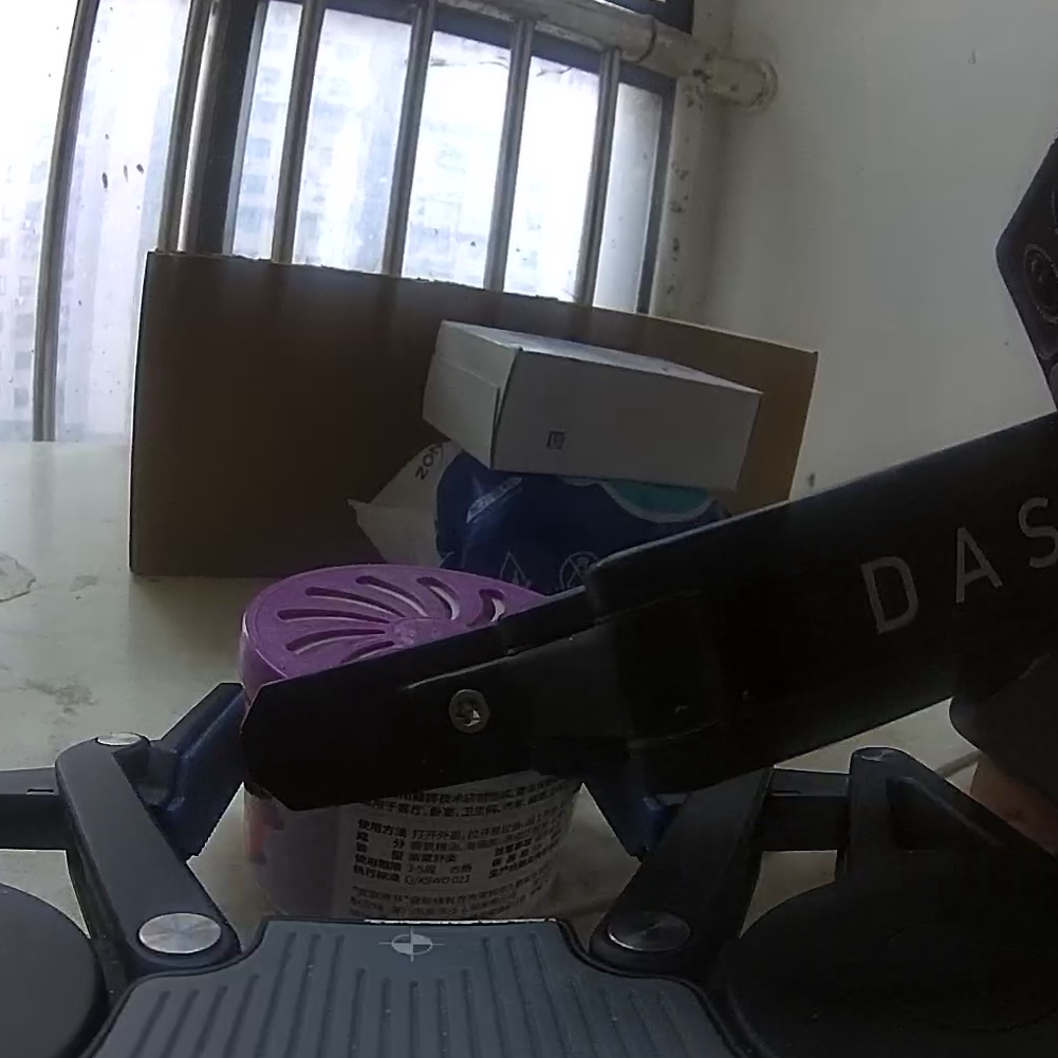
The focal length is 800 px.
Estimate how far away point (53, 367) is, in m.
0.703
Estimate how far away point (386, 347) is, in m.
0.256
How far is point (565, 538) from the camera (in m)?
0.225
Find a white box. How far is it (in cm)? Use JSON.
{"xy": [527, 402], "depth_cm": 21.3}
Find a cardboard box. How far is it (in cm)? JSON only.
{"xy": [281, 383], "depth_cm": 25.0}
